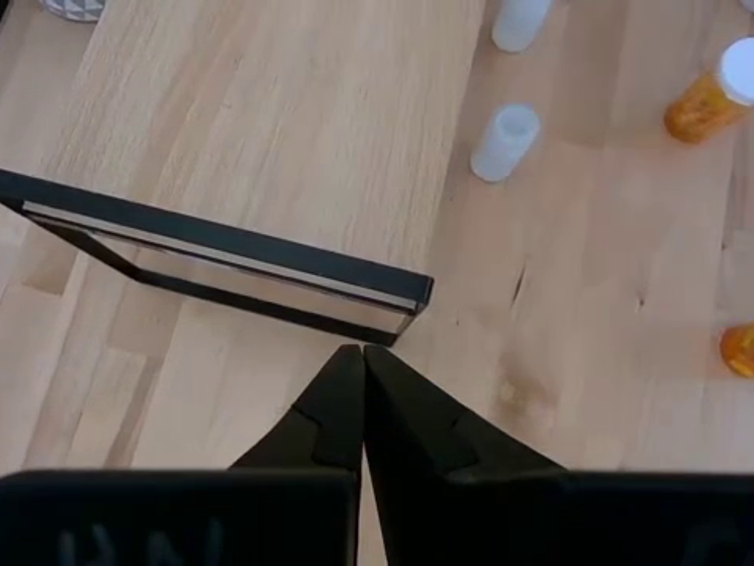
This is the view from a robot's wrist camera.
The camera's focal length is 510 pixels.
Q1. To move the white bottle near column 512, row 131 away from the middle of the image, do I slide it right or left?
A1. right

Q2. Would the white bottle near column 512, row 131 appear on the right or left if this photo were shown unmirrored?
A2. right

